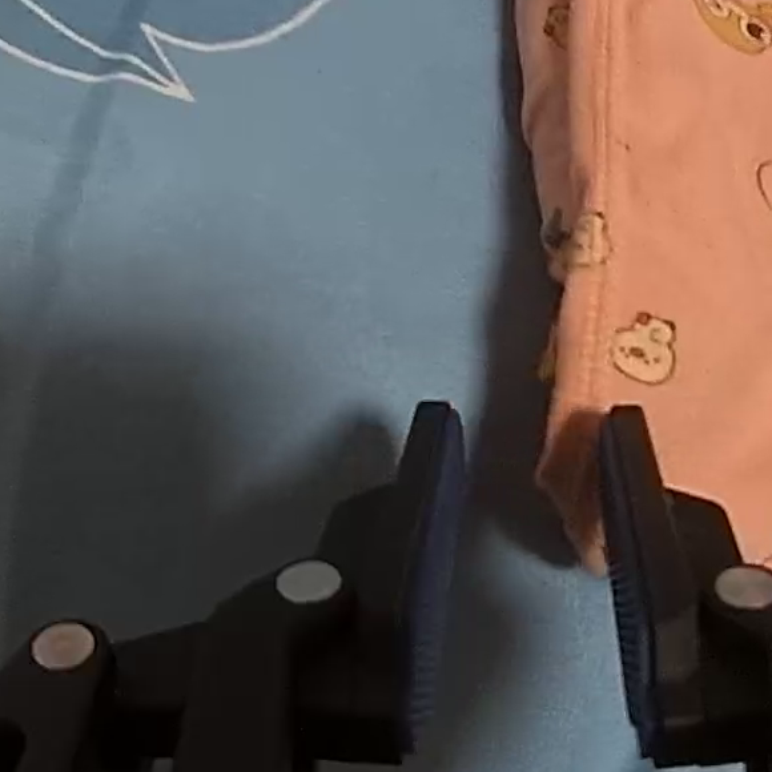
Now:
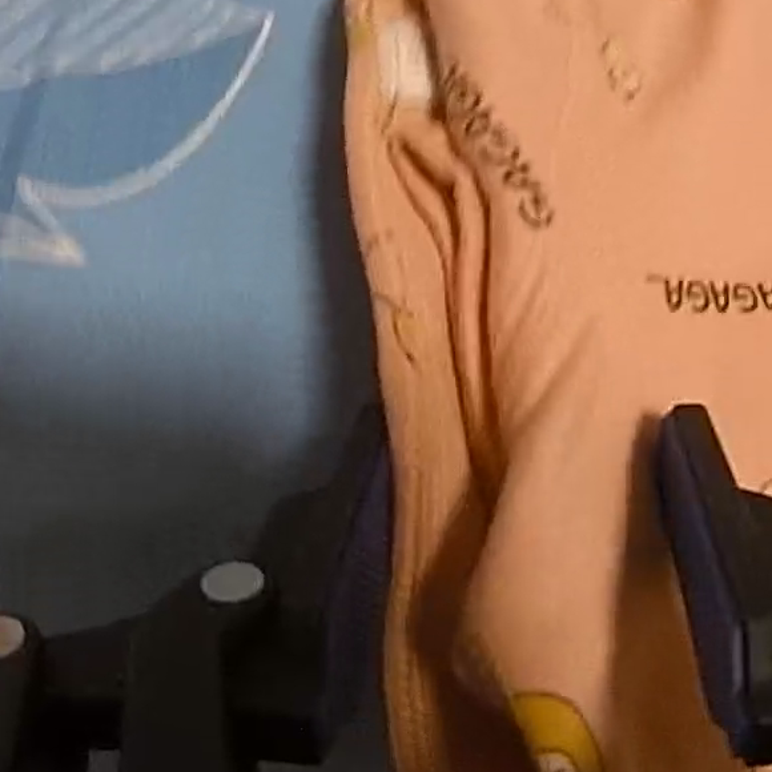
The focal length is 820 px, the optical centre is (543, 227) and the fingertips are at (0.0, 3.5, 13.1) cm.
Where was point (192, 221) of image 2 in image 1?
[294, 83]
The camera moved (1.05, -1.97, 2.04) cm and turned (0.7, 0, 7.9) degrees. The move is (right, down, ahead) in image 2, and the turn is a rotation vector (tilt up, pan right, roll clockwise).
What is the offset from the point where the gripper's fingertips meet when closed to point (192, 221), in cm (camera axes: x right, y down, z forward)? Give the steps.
Same point in image 1: (294, 83)
Lens distortion: large, but it mostly cancels out here
Corrected for the turn = (294, 83) rotated by (-0.7, 0, -7.9) degrees = (278, 129)
Shift in y = 129 - 221 = -92 px
Pixels from centre = 129 - 227 = -98 px
Depth = (focal length · move down - pixels from centre · move ahead) / shift = (820 · (-1.97) - (-98) · 2.04) / (-92) = (-1615.4 - (-199.92)) / (-92) = -1415.48 / (-92) = 15.4 cm
Right of the camera ≈ -7.0 cm
Down from the camera ≈ -0.1 cm
From the fingertips = (right, down, depth) - fingertips = (-7.0, -0.1, 15.4) - (0.0, 3.5, 13.1) = (-7.0, -3.6, 2.3) cm
Between the fingers? no
